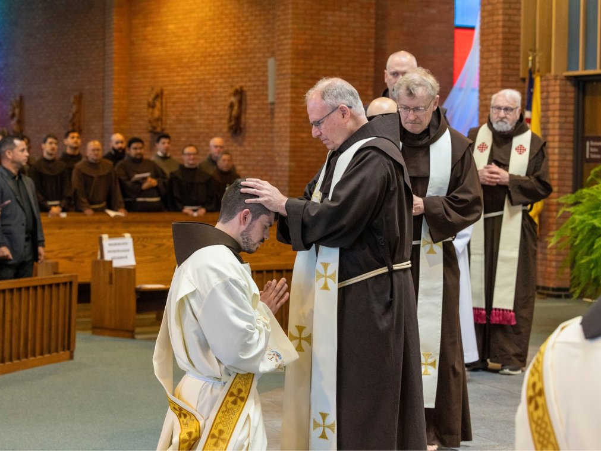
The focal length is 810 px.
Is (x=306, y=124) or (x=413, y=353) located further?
(x=306, y=124)

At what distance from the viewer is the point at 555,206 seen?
9952 mm

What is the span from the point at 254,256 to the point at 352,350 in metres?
5.37

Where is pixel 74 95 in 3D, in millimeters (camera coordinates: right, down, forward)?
(-4620, -2656, 16531)

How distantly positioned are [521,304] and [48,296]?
3584 millimetres

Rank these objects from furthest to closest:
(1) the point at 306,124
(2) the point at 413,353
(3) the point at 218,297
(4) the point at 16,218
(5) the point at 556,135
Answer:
(1) the point at 306,124 → (5) the point at 556,135 → (4) the point at 16,218 → (2) the point at 413,353 → (3) the point at 218,297

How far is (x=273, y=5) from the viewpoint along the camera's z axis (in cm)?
1340

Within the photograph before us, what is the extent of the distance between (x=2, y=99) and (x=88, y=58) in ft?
9.93

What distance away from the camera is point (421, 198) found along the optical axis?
4098 mm

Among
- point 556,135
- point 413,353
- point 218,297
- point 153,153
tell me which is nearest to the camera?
point 218,297

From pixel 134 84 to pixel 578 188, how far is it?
29.7 feet

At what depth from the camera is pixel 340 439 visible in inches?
125

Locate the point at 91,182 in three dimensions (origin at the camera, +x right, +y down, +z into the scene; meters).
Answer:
(-2.71, -0.55, 10.49)

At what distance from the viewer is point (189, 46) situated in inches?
583

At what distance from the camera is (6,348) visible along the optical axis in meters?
5.95

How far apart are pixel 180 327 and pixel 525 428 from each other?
147 cm

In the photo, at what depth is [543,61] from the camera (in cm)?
987

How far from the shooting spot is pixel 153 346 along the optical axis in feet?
22.9

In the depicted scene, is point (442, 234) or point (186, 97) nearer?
point (442, 234)

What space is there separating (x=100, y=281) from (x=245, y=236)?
4.92 metres

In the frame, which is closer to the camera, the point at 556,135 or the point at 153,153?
the point at 556,135

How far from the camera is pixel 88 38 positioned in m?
16.4

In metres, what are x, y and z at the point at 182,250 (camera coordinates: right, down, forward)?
(-0.43, 0.09, 2.93)
